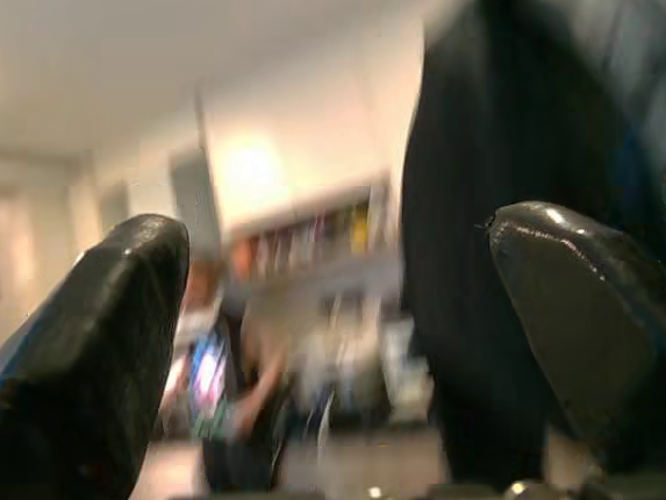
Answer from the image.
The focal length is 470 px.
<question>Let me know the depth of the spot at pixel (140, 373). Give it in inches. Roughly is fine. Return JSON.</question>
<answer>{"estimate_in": 3}</answer>
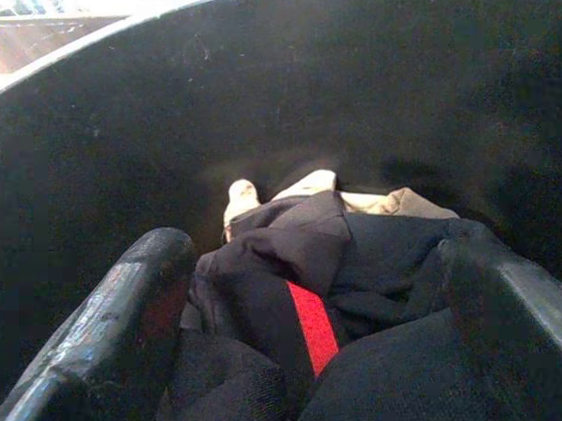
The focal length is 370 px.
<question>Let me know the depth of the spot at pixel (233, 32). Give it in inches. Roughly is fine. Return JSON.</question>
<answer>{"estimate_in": 8}</answer>
